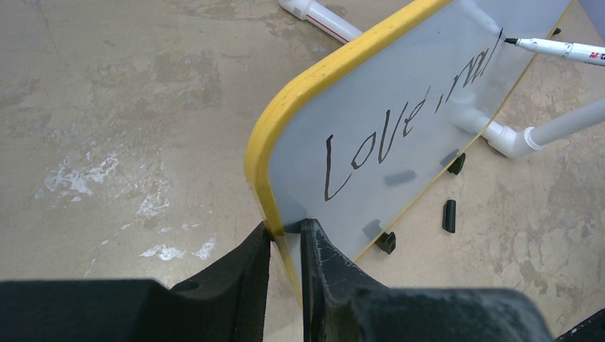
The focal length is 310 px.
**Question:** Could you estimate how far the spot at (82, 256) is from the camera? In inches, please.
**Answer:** Roughly 11.5 in

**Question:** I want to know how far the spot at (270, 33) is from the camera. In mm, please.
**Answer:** Roughly 410 mm

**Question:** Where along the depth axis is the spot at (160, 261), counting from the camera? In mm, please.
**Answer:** Roughly 305 mm

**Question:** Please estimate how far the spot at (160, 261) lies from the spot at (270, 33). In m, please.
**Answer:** Roughly 0.312 m

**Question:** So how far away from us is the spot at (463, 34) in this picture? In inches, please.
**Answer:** Roughly 5.4 in

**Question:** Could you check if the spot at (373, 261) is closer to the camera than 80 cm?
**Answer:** Yes

